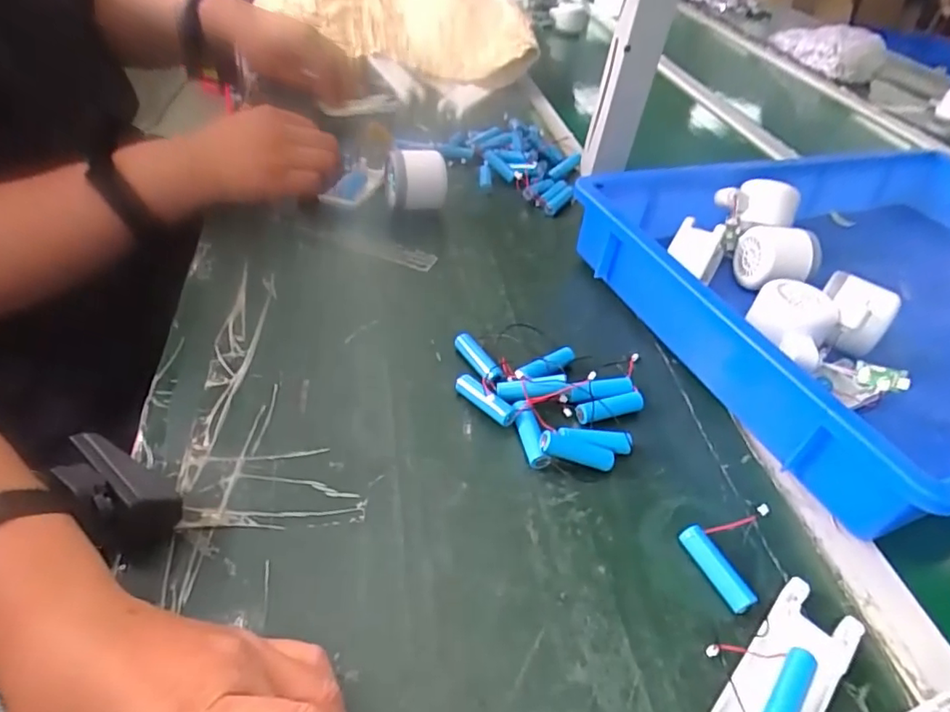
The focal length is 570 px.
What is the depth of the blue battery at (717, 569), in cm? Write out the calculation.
Edges: (685, 528), (748, 609)
True size ≈ 5.8 cm
Size in pixels = √((748 - 685)² + (609 - 528)²) = 103 px
Depth = focal length · true size / size in pixels = 570 · 5.8 / 103 = 32.1 cm
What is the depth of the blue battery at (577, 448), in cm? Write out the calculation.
Edges: (540, 439), (615, 462)
True size ≈ 5.0 cm
Size in pixels = √((615 - 540)² + (462 - 439)²) = 78 px
Depth = focal length · true size / size in pixels = 570 · 5.0 / 78 = 36.5 cm
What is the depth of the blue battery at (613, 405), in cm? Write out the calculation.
Edges: (575, 416), (643, 399)
True size ≈ 5.1 cm
Size in pixels = √((643 - 575)² + (416 - 399)²) = 70 px
Depth = focal length · true size / size in pixels = 570 · 5.1 / 70 = 41.5 cm
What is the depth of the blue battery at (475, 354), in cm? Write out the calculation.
Edges: (456, 335), (498, 380)
True size ≈ 4.6 cm
Size in pixels = √((498 - 456)² + (380 - 335)²) = 62 px
Depth = focal length · true size / size in pixels = 570 · 4.6 / 62 = 42.3 cm
